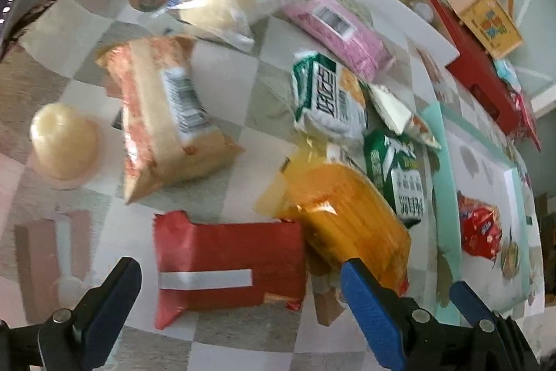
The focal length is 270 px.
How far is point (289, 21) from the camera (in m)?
0.218
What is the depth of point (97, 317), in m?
0.069
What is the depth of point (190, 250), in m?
0.117
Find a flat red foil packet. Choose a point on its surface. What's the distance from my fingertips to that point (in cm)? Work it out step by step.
Where the fingertips would meet: at (238, 257), depth ~ 13.1 cm
Flat red foil packet: at (230, 267), depth ~ 12.0 cm
Ahead = object depth - fingertip depth = 12.0 - 13.1 = -1.1 cm
Right of the fingertips ~ -0.4 cm
Down from the fingertips ~ 0.2 cm
Straight-line distance = sqrt(ahead**2 + right**2 + down**2) = sqrt((-1.1)**2 + (-0.4)**2 + 0.2**2) = 1.2 cm
